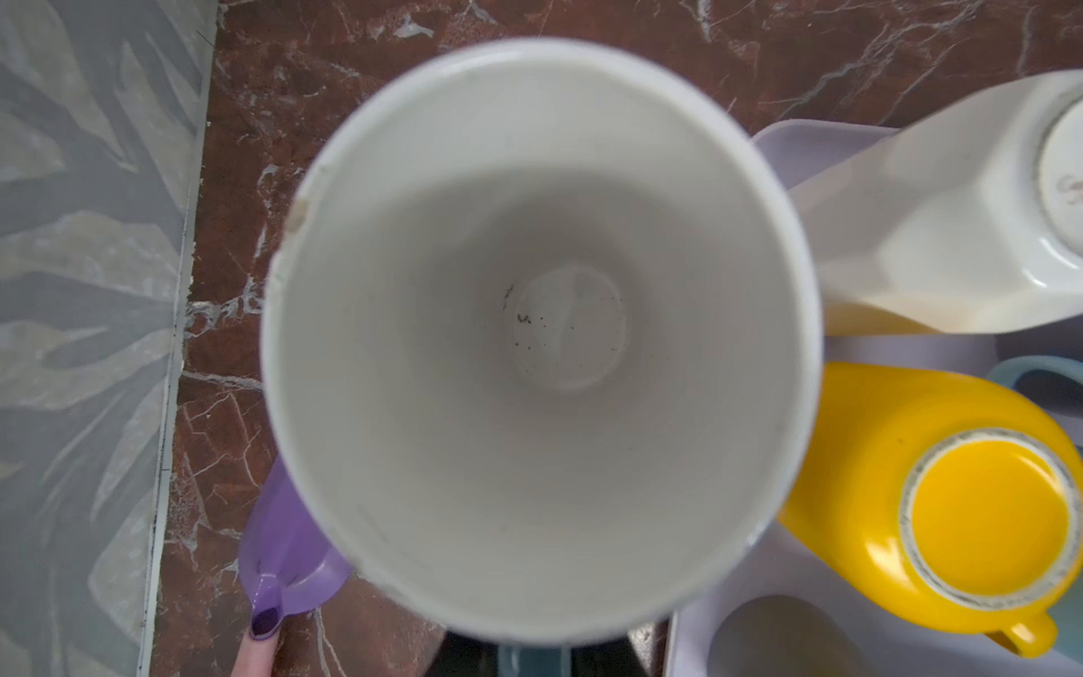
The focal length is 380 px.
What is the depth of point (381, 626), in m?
0.234
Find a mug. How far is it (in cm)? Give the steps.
Location: (934, 504)
Edge pixels: (906, 619), (980, 379)
Span in pixels = sqrt((980 - 906)^2 + (619 - 379)^2) = 251 px
Real span ≈ 7.6 cm
Depth = focal length * real span / span in pixels = 380 * 7.6 / 251 = 11.5 cm
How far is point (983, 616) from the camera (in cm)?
11.7
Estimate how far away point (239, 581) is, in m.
0.241
